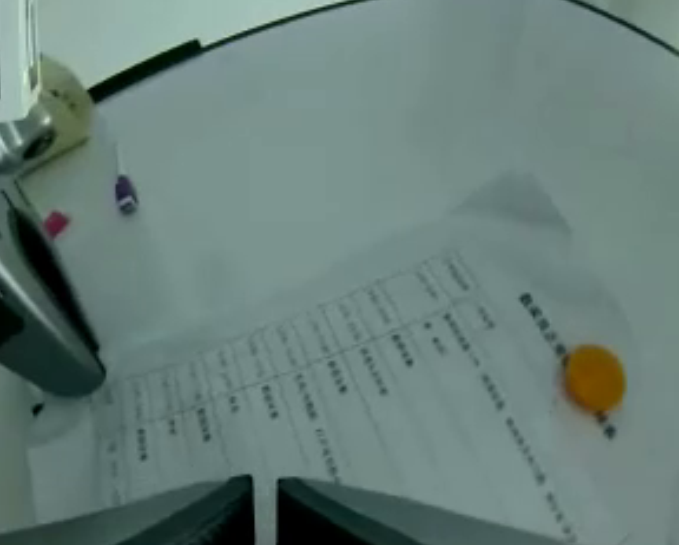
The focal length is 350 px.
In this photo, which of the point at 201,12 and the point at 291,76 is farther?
the point at 201,12

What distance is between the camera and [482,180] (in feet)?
0.747

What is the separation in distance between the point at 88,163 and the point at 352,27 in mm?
350

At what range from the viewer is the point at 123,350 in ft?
0.564

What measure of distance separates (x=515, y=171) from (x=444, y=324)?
128 millimetres

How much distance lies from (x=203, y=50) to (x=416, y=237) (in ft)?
1.417

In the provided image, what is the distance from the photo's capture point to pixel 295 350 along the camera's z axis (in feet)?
0.550

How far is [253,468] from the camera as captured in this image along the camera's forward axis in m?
0.135

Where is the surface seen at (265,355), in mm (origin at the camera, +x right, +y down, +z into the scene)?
(-35, 40, 167)

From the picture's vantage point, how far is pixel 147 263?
0.209 m

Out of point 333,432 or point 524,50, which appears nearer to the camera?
point 333,432

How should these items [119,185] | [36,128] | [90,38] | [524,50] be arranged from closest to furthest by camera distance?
1. [36,128]
2. [119,185]
3. [524,50]
4. [90,38]

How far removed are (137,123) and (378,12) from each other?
1.112ft

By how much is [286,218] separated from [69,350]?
0.145 metres

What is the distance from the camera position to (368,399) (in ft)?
0.498

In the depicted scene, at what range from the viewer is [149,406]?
0.497ft

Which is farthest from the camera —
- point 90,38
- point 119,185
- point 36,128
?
point 90,38

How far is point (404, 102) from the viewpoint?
288mm

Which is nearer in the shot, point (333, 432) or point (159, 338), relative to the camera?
point (333, 432)

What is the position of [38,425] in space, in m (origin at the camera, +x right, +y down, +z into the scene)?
(-0.167, 0.087, 0.145)

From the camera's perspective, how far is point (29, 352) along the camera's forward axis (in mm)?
108

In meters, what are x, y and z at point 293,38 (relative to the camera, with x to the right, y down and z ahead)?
(-0.045, -0.291, 0.403)

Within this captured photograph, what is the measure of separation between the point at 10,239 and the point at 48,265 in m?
0.041
